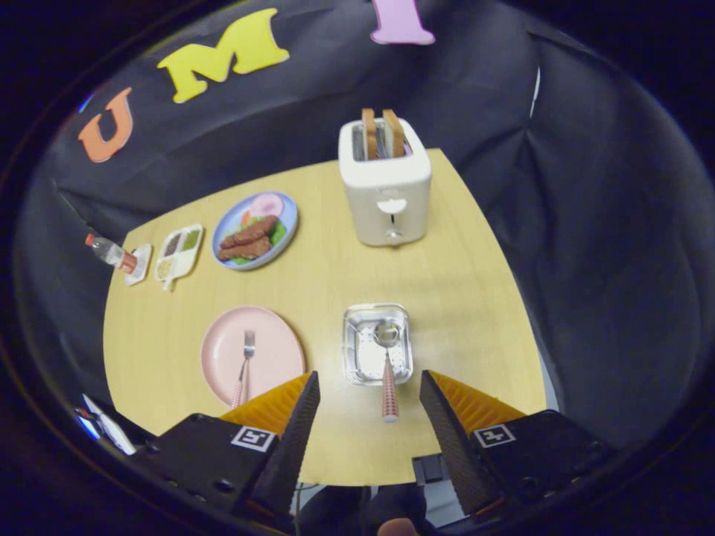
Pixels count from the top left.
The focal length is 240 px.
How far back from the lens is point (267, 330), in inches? 14.4 in
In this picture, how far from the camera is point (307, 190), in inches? 20.6 in
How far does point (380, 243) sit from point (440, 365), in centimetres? 24.8 cm
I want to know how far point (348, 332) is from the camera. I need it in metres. 0.277 m
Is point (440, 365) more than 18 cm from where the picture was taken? yes
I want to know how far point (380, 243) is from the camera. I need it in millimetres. 411 mm
